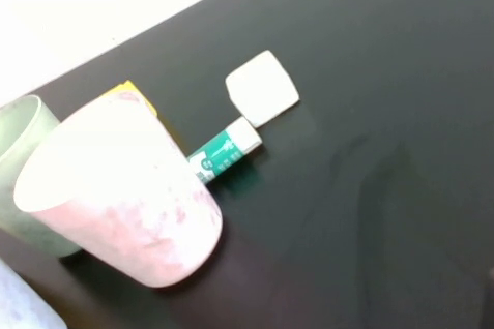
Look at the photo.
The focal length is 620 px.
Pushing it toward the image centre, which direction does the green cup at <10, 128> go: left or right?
right
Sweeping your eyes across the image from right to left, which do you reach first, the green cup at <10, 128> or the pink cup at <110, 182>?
the pink cup
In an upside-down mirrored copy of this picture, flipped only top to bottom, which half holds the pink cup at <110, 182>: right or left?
left
